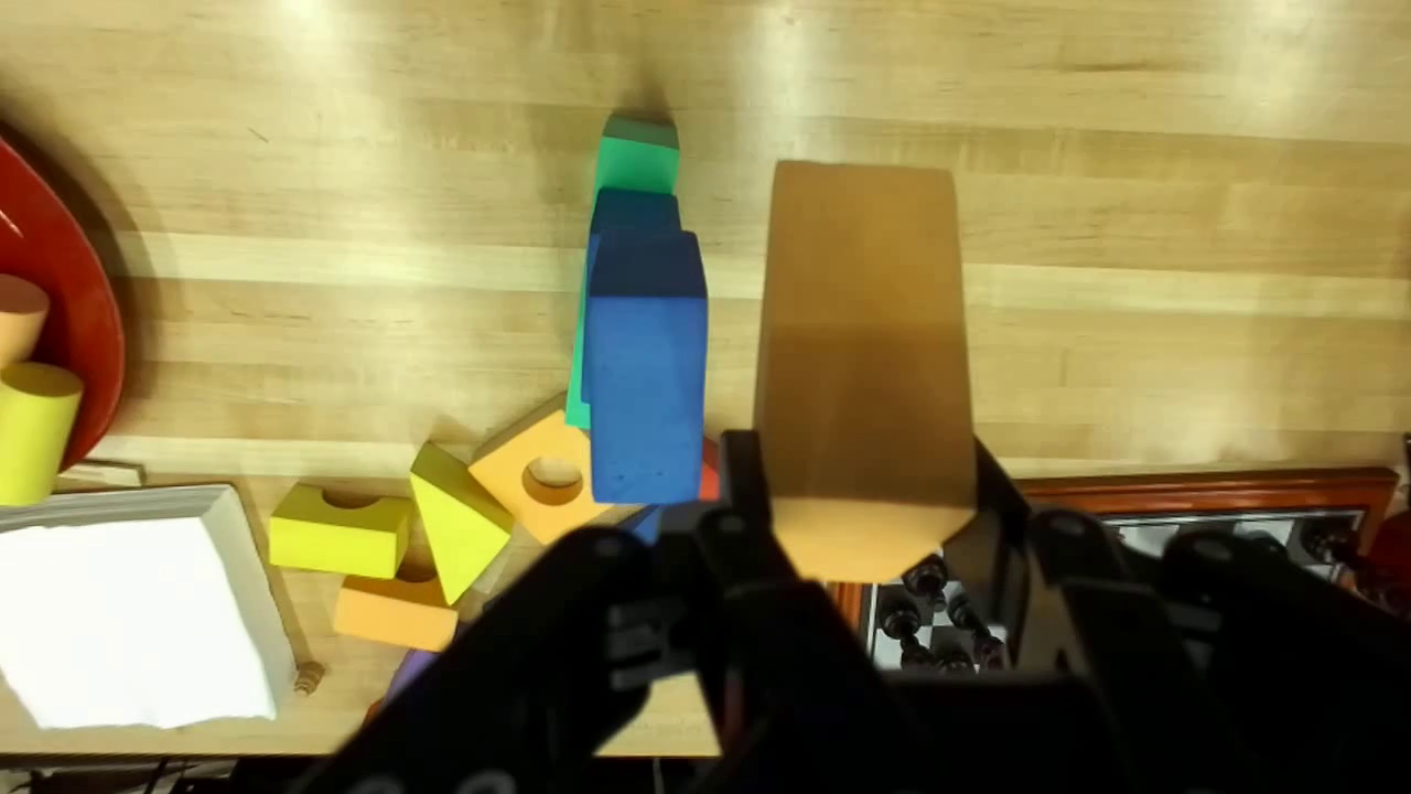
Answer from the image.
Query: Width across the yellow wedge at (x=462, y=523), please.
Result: 4.8 centimetres
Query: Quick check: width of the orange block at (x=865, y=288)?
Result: 4.1 centimetres
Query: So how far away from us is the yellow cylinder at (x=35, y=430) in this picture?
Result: 43.9 centimetres
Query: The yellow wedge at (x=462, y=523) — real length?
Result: 8.0 centimetres
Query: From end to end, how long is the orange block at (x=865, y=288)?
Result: 9.0 centimetres
